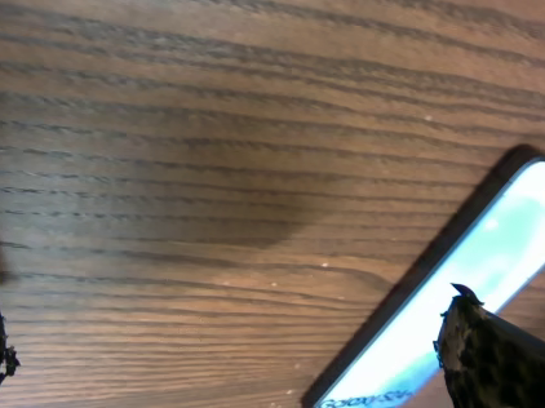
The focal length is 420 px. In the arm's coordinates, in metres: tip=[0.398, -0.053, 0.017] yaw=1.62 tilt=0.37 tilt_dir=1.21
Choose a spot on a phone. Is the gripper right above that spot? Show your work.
Phone: at (537, 200)
Going straight down, the gripper lands at: (174, 246)
Error right in the image ≈ 0.138 m
Error up in the image ≈ -0.013 m (measured in the arm's xy plane; from this camera angle, the point appears above the landing spot)
Image right, in the arm's axes = (cos(yaw), sin(yaw)) = (cos(1.62), sin(1.62)) = (-0.049, 0.999)
Image up, in the arm's axes = (-sin(yaw), cos(yaw)) = (-0.999, -0.049)
Move = error right × image right + error up × image up = 0.138 × (-0.049, 0.999) + (-0.013) × (-0.999, -0.049) = (0.006, 0.138) m
Target = tip + move = (0.398, -0.053) + (0.006, 0.138) = (0.404, 0.085) m
Length of the move = √(0.006² + 0.138²) = 0.138 m
Lined up (within 0.02 m)? 0.138 ≥ 0.02, so no
